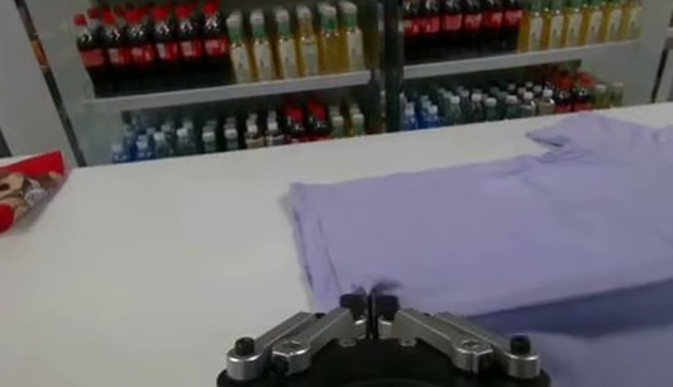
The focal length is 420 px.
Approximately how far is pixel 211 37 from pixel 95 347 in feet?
3.717

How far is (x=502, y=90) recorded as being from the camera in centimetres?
161.8

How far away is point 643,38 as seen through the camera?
1444 millimetres

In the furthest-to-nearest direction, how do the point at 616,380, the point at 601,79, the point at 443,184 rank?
the point at 601,79 → the point at 443,184 → the point at 616,380

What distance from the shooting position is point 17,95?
179.5cm

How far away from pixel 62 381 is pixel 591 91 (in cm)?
175.0

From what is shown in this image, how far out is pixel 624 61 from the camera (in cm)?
154.0

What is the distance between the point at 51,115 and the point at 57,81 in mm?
837

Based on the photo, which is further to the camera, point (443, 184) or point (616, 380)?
point (443, 184)

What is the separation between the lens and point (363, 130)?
145.9 centimetres

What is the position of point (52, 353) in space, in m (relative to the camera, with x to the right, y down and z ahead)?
(-0.205, 0.116, 0.300)

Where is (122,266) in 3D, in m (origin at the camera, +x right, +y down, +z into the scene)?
(-0.199, 0.067, 0.387)

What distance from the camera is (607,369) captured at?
253 millimetres

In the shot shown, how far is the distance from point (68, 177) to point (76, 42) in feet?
2.809

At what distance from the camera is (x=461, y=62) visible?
136.2cm

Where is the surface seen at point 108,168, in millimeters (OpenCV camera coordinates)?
(-316, -34, 581)

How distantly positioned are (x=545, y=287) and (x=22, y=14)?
1326 mm

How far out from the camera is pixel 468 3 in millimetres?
1339

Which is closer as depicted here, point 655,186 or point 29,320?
point 29,320

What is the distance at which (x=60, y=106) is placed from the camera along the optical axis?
118.0cm

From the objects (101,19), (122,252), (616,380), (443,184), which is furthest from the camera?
(101,19)

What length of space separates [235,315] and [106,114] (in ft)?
4.202
